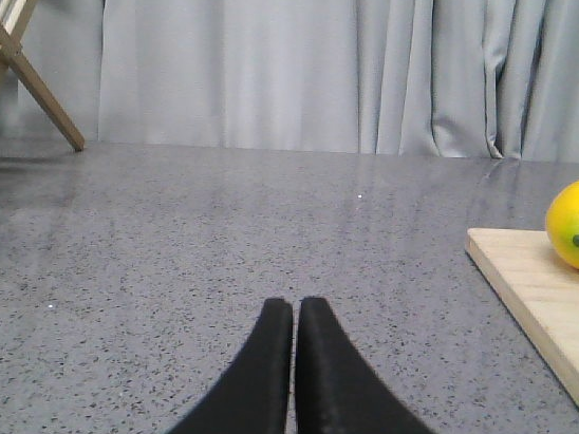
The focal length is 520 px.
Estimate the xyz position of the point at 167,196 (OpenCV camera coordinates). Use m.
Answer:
(-0.122, -0.020, 0.523)

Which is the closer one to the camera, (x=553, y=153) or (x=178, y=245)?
(x=178, y=245)

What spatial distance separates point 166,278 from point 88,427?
13.7cm

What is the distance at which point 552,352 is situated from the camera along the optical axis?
28.0 centimetres

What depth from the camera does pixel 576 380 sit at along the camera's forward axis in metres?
0.257

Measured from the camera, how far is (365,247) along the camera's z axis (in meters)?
0.424

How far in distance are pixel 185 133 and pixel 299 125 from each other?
161 mm

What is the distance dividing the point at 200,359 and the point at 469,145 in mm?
580

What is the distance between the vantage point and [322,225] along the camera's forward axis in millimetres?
465

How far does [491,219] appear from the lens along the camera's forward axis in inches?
19.30

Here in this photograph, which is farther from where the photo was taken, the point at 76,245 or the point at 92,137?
the point at 92,137

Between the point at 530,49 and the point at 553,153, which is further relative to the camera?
the point at 553,153

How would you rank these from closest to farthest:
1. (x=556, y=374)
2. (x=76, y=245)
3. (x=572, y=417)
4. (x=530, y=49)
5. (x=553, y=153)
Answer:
(x=572, y=417)
(x=556, y=374)
(x=76, y=245)
(x=530, y=49)
(x=553, y=153)

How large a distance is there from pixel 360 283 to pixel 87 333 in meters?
0.177

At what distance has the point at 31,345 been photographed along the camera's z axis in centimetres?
28.9

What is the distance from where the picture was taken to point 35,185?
543 mm

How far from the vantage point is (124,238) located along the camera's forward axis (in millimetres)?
426

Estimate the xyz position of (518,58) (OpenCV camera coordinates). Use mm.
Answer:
(307, -213, 690)

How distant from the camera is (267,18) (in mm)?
684

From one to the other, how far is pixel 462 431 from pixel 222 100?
0.570 metres

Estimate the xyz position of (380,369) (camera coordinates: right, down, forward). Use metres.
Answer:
(0.048, 0.080, 0.280)

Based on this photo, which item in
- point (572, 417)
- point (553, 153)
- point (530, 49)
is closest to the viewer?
point (572, 417)

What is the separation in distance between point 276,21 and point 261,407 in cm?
67.8
